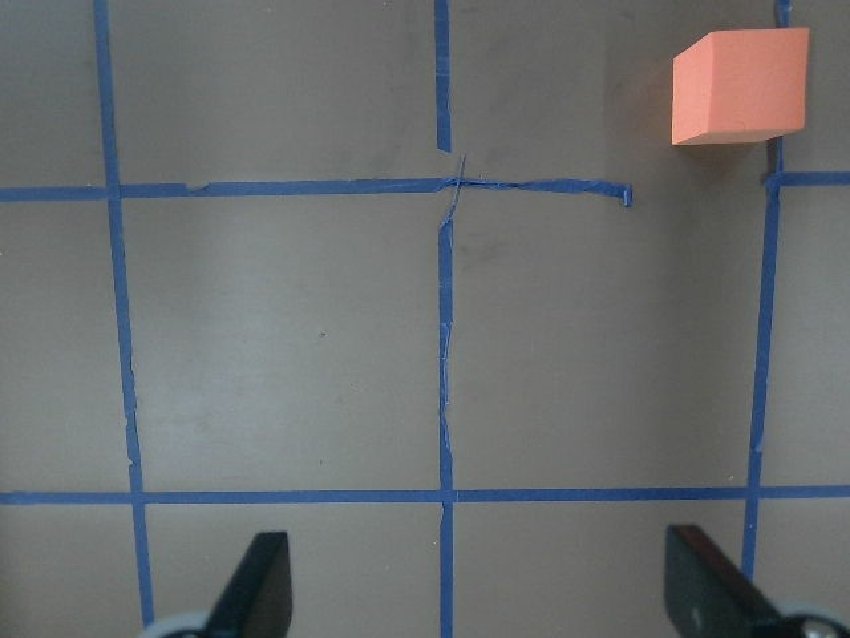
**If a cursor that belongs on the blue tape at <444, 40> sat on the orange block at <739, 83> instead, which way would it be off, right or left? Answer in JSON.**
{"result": "right"}

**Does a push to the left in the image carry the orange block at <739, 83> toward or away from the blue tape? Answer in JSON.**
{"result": "toward"}

